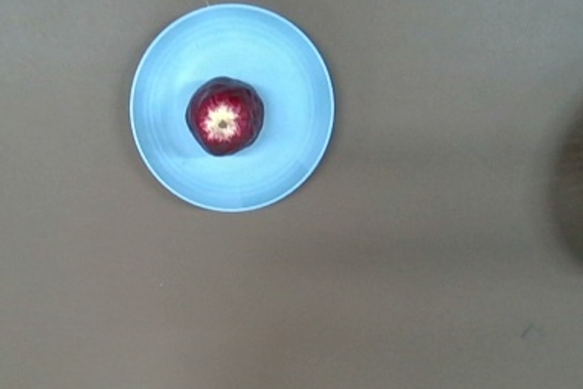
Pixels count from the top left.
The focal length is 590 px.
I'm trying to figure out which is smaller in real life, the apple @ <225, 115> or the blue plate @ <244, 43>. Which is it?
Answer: the apple
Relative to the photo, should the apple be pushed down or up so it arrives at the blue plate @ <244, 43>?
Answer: up
